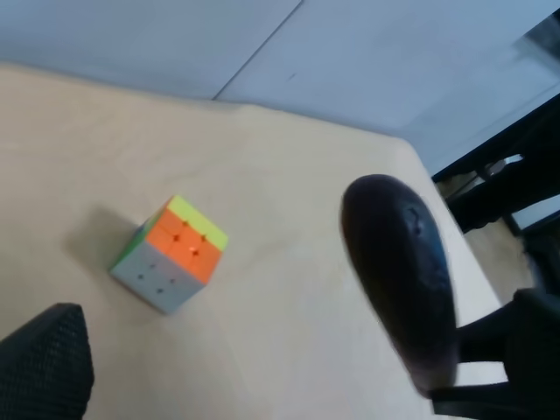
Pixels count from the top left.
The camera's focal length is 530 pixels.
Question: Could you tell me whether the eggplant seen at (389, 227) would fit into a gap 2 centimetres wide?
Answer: No.

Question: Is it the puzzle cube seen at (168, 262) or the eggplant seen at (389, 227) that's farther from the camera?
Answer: It's the puzzle cube.

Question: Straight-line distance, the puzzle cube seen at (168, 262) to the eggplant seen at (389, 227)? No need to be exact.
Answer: Close to 20 centimetres.

